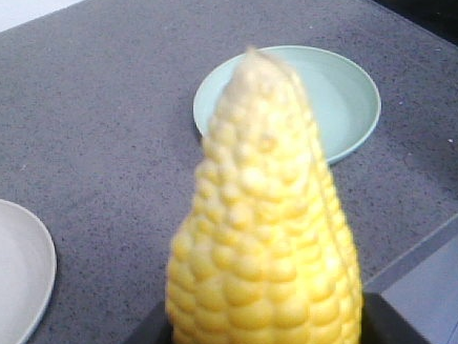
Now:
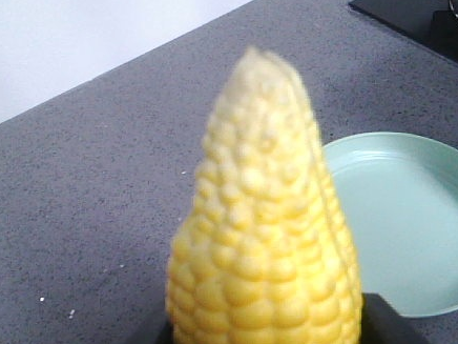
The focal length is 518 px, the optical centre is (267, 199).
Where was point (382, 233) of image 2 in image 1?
hidden
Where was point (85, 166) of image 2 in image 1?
[51, 69]
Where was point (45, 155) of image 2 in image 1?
[21, 60]
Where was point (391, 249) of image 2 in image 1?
hidden
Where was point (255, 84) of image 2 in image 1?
moved
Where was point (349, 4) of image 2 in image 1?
out of view
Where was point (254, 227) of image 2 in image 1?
moved
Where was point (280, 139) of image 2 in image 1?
moved
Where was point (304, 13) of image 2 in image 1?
out of view
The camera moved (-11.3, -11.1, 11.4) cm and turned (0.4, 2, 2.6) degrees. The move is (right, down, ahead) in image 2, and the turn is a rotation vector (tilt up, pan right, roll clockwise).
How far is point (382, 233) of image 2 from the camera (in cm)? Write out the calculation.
Match in image 1: hidden, so can't triangulate
Estimated depth ~ 45.2 cm
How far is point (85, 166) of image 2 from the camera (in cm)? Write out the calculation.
Match in image 1: (51, 69)
Lens distortion: small
Without the rotation = (51, 69) rotated by (-0.4, -2, -2.6) degrees = (24, 81)
Parallax in y = 81 - 166 = -85 px
Pixels from centre = 81 - 199 = -118 px
Depth = (focal length * move down - pixels from centre * move ahead) / parallax = (518 * (-11.1) - (-118) * 11.4) / (-85) = (-5749.8 - (-1345.2)) / (-85) = -4404.6 / (-85) = 51.8 cm
